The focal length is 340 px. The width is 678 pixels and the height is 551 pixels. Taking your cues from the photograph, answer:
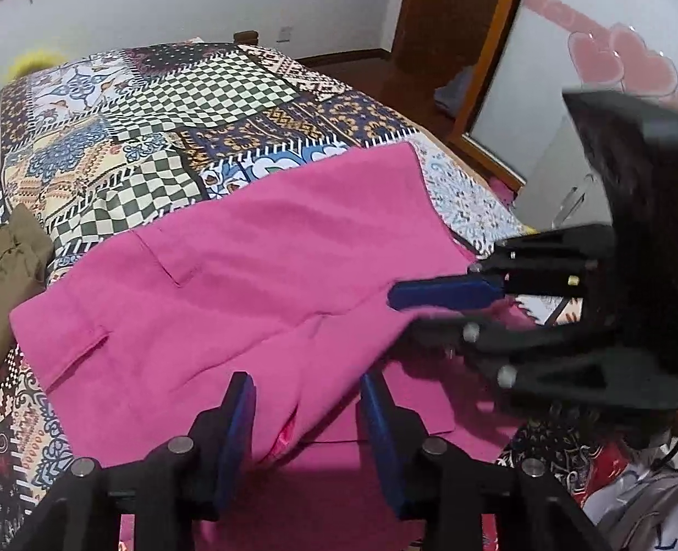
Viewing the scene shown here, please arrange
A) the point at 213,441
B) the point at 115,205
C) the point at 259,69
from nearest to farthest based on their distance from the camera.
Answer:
the point at 213,441, the point at 115,205, the point at 259,69

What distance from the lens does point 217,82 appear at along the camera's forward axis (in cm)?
43.8

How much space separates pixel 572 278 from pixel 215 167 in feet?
0.988

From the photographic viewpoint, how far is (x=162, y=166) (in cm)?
29.5

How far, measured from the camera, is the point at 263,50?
521 mm

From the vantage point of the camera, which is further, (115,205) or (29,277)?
(115,205)

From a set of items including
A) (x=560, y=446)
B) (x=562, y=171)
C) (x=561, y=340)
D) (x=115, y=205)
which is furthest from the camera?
(x=562, y=171)

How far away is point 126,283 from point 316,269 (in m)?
0.110

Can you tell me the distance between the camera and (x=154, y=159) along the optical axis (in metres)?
0.293

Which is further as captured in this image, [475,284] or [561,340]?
[475,284]

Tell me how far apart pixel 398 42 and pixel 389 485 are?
2.445 m

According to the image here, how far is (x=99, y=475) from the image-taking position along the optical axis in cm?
5.5

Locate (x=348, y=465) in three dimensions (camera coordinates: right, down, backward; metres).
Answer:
(0.005, 0.078, -0.124)

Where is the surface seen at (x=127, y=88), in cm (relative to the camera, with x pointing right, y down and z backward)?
(-34.3, -32.3, -42.1)

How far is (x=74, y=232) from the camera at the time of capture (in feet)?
0.712

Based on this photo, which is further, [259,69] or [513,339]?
[259,69]

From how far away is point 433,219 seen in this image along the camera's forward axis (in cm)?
28.8

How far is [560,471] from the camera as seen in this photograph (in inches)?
5.00

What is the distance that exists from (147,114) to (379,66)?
2.043 meters

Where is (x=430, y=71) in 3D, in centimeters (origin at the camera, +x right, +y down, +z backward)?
(61.1, -131.1, -183.9)

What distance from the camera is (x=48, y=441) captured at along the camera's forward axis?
12.5 cm

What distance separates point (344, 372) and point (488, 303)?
0.270 feet

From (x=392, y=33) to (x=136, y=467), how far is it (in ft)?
8.326
